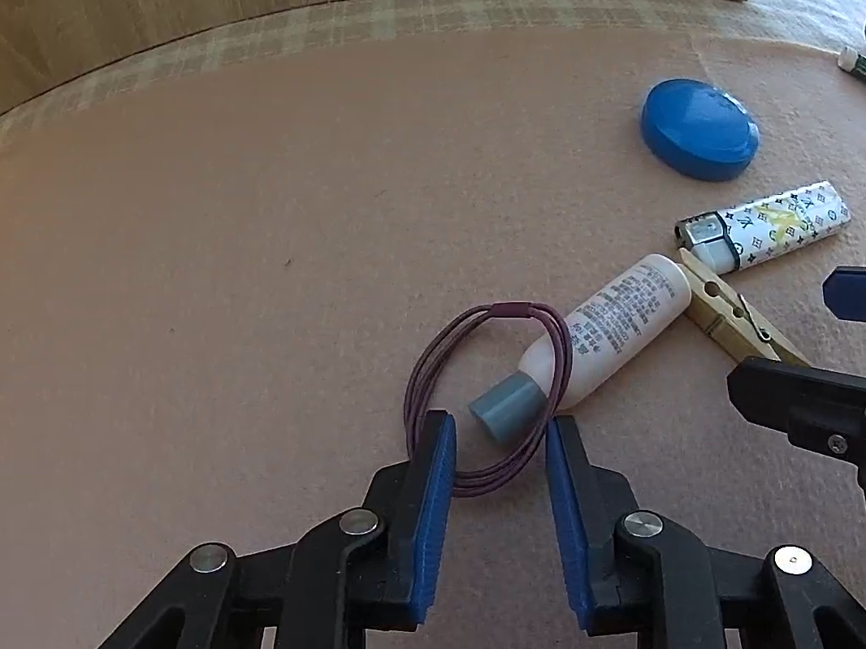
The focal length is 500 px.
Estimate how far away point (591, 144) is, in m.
0.187
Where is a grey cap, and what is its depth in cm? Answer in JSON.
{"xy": [508, 409], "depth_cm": 12.4}
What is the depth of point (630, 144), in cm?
18.8
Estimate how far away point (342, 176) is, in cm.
17.6
